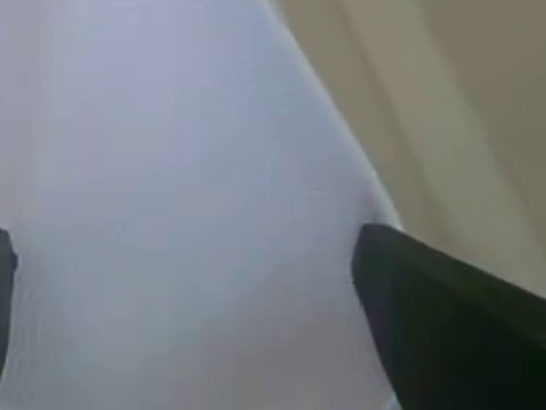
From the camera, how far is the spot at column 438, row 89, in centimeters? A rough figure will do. 13 centimeters
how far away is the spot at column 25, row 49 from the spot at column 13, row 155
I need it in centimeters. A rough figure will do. 2 centimeters
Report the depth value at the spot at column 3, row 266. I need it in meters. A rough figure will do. 0.09 meters
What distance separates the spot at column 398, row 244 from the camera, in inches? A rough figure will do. 4 inches
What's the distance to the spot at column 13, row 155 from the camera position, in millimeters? 123 millimeters
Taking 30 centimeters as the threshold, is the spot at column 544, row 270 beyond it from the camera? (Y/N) N
